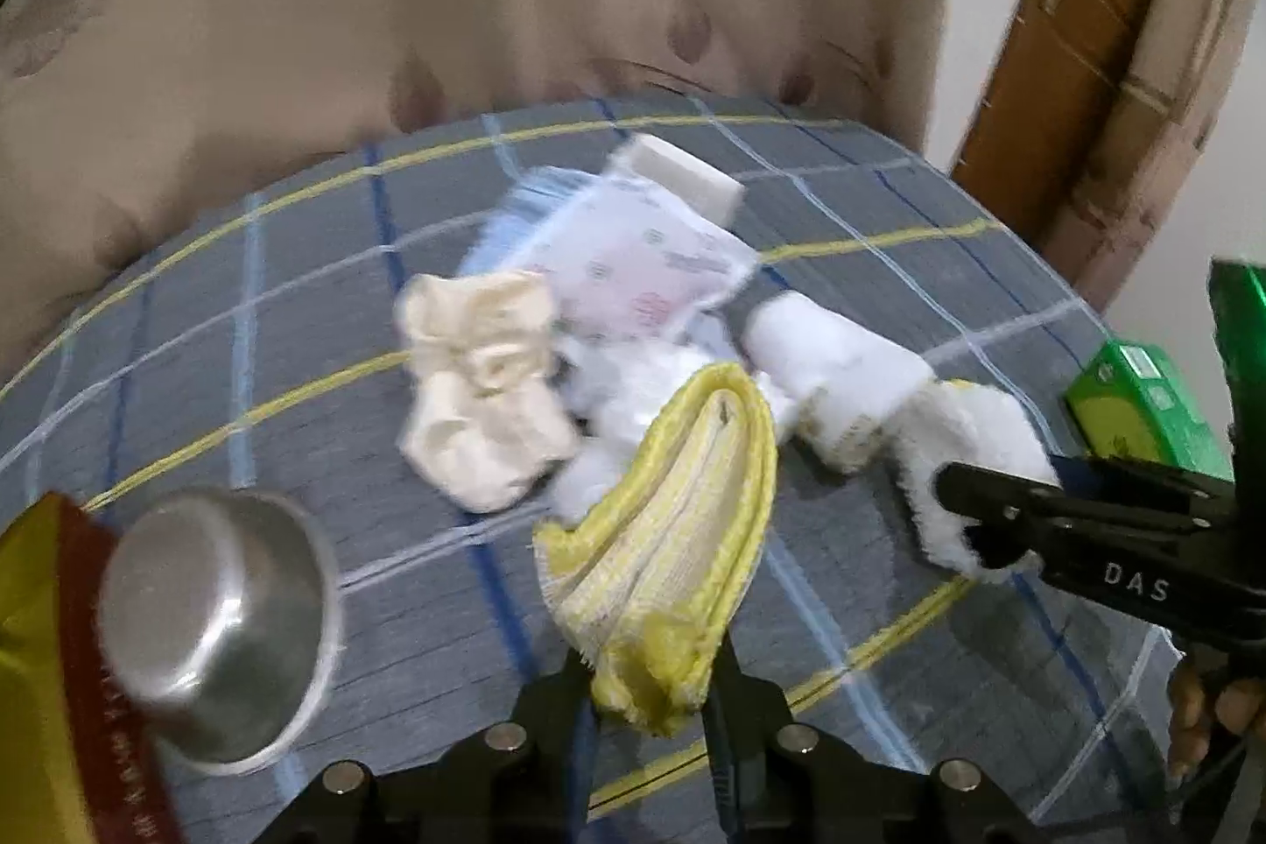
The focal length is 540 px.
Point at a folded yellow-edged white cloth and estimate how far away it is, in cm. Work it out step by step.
Pixel: (668, 532)
Edge pixels: (591, 688), (719, 362)
Size in the image = sqrt((719 - 591)**2 + (688 - 362)**2) = 350 px
Physical size ~ 6.8 cm
Distance = focal length * physical size / size in the image = 540 * 6.8 / 350 = 10.5 cm
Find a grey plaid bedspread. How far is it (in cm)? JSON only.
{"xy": [876, 253], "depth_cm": 33.1}
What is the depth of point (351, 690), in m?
0.162
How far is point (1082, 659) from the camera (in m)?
0.184
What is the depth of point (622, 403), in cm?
18.1
